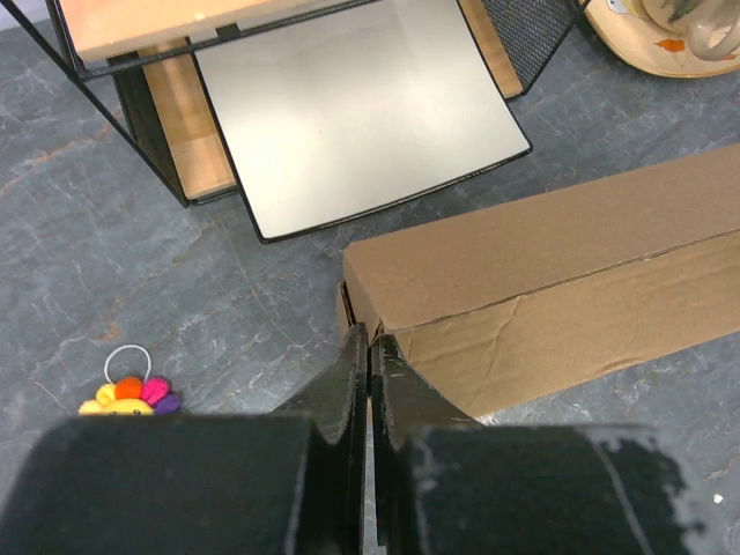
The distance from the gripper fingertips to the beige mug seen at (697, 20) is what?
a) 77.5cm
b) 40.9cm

b

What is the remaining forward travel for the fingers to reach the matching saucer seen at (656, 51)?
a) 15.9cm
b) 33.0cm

b

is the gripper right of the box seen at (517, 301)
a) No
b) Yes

a

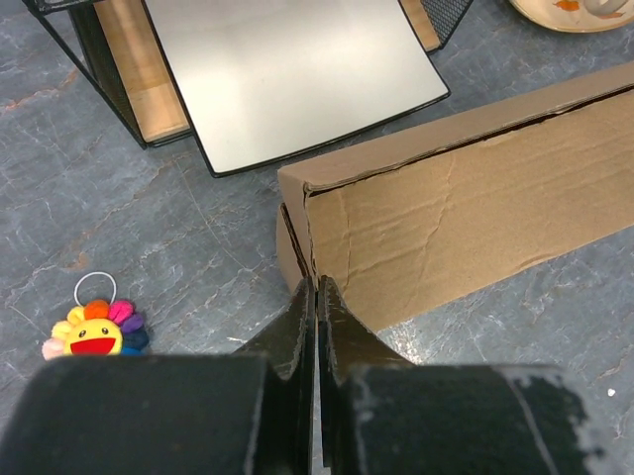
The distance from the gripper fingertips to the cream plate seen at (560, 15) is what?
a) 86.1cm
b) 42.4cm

b

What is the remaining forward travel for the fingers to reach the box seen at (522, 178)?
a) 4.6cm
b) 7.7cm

a

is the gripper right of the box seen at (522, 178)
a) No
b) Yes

a

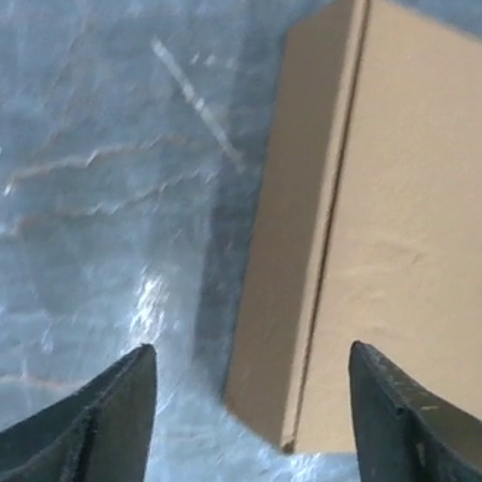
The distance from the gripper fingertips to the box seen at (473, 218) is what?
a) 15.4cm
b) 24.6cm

a

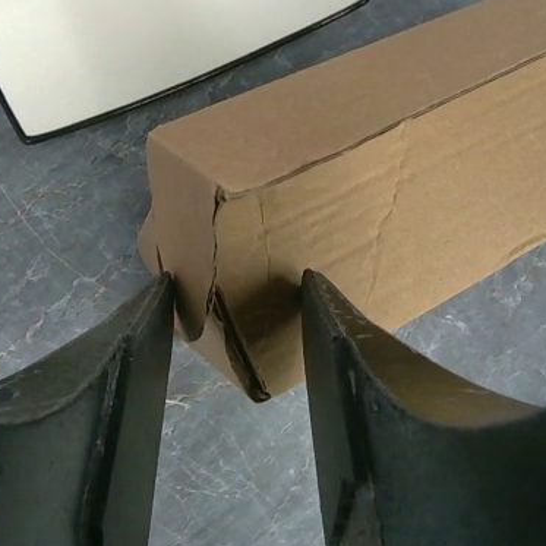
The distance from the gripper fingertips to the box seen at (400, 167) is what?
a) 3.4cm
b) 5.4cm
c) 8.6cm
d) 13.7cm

b

